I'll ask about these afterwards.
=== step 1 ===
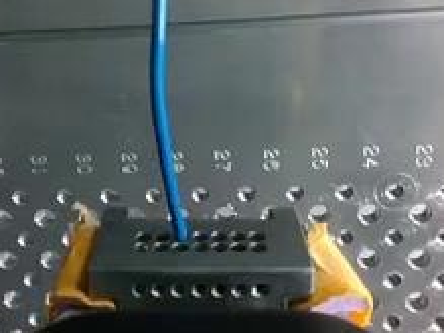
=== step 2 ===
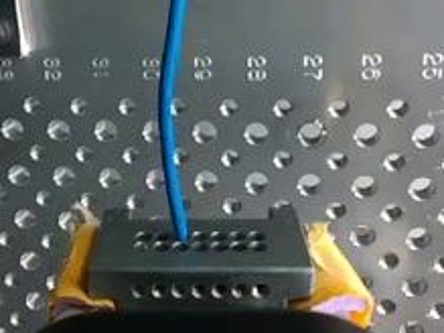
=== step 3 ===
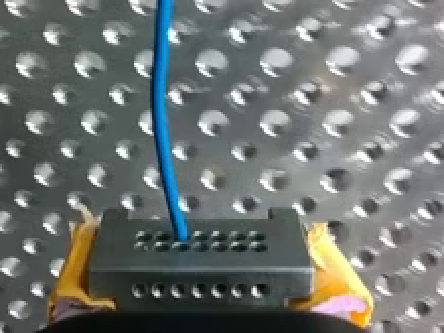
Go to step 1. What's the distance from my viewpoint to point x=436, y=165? 249 mm.
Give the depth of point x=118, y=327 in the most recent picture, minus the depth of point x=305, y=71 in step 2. -142 mm.
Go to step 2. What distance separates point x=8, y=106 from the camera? 242 mm.
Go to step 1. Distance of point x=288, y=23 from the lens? 237 mm.
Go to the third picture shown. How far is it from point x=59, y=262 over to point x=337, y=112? 118 mm.
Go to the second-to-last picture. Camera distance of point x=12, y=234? 261 mm.
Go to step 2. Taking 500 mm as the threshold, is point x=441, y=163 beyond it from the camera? No.
